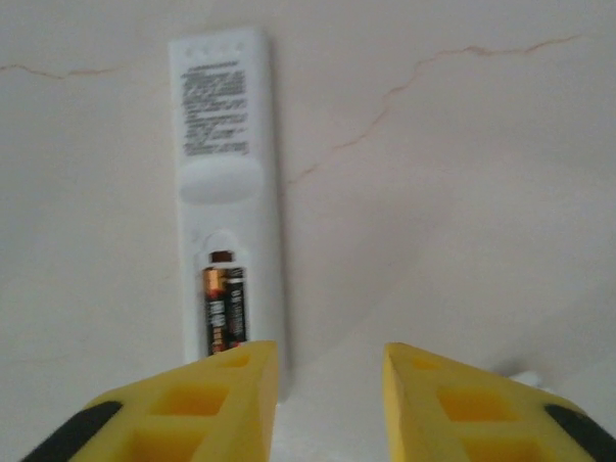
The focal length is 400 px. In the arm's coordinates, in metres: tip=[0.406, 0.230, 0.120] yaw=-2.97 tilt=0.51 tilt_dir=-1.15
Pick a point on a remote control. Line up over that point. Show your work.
Remote control: pixel (227, 176)
Where the gripper would land: (357, 290)
Error right in the picture ≈ -0.059 m
Error up in the picture ≈ 0.054 m
Picture right, in the arm's axes = (cos(yaw), sin(yaw)) = (cos(-2.97), sin(-2.97)) = (-0.985, -0.171)
Picture up, in the arm's axes = (-sin(yaw), cos(yaw)) = (0.171, -0.985)
Move = error right × picture right + error up × picture up = -0.059 × (-0.985, -0.171) + 0.054 × (0.171, -0.985) = (0.067, -0.043) m
New position = tip + move = (0.406, 0.230) + (0.067, -0.043) = (0.473, 0.187) m
Distance to move = √(0.067² + (-0.043)²) = 0.080 m
Lined up already (within 0.02 m)? 0.080 ≥ 0.02, so no
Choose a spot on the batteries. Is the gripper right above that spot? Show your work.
Batteries: pixel (225, 314)
Where the gripper would land: (357, 290)
Error right in the picture ≈ -0.060 m
Error up in the picture ≈ -0.010 m
Picture right, in the arm's axes = (cos(yaw), sin(yaw)) = (cos(-2.97), sin(-2.97)) = (-0.985, -0.171)
Picture up, in the arm's axes = (-sin(yaw), cos(yaw)) = (0.171, -0.985)
Move = error right × picture right + error up × picture up = -0.060 × (-0.985, -0.171) + (-0.010) × (0.171, -0.985) = (0.057, 0.020) m
New position = tip + move = (0.406, 0.230) + (0.057, 0.020) = (0.463, 0.250) m
Distance to move = √(0.057² + 0.020²) = 0.060 m
Lined up (within 0.02 m)? 0.060 ≥ 0.02, so no
